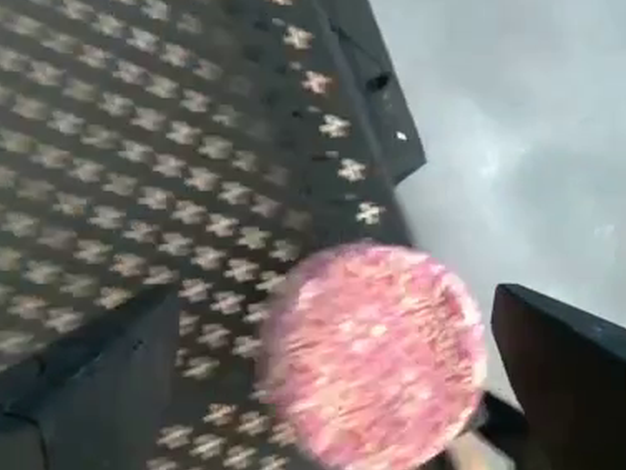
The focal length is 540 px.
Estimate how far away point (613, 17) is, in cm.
128.5
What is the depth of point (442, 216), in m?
1.17
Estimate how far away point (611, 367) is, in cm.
7.3
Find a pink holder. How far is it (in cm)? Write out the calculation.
Pixel: (372, 356)
Edge pixels: (261, 350), (484, 369)
Size in pixels = sqrt((484 - 261)^2 + (369 - 350)^2) = 224 px
True size ≈ 6.3 cm
Depth = focal length * true size / size in pixels = 540 * 6.3 / 224 = 15.2 cm
